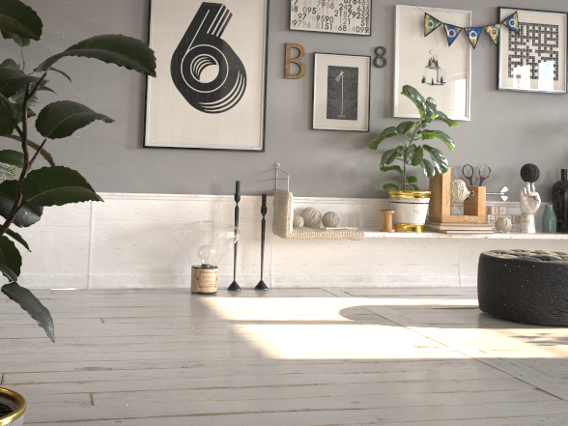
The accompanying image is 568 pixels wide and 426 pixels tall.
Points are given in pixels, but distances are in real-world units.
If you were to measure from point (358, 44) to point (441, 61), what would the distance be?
63cm

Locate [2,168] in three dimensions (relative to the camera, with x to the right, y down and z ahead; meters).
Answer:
(-1.57, -0.25, 4.74)

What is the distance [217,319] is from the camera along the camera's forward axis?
4.52m

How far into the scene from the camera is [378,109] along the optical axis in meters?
5.91

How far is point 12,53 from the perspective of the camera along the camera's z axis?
205 inches

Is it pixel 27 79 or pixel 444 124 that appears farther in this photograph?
pixel 444 124

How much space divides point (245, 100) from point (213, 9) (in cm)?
65

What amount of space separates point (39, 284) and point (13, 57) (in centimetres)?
141

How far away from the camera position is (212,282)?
532 centimetres

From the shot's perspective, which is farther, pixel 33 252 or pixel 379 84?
pixel 379 84

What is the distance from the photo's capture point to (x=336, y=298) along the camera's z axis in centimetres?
535

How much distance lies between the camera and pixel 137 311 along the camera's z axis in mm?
4664

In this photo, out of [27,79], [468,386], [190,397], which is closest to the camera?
[27,79]

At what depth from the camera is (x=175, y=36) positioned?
17.9ft

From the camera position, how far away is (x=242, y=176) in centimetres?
567

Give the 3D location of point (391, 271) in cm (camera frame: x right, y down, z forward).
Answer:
(74, 40, 600)

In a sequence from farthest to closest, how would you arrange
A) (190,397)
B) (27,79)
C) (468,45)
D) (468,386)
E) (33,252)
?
(468,45) → (33,252) → (468,386) → (190,397) → (27,79)

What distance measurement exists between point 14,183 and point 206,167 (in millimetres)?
3783

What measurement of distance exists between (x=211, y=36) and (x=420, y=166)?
5.69 feet

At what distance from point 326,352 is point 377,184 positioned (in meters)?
2.29

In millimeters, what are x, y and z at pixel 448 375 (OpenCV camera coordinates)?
(646, 629, 3505)

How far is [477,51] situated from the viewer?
6.10m

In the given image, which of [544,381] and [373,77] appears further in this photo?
[373,77]
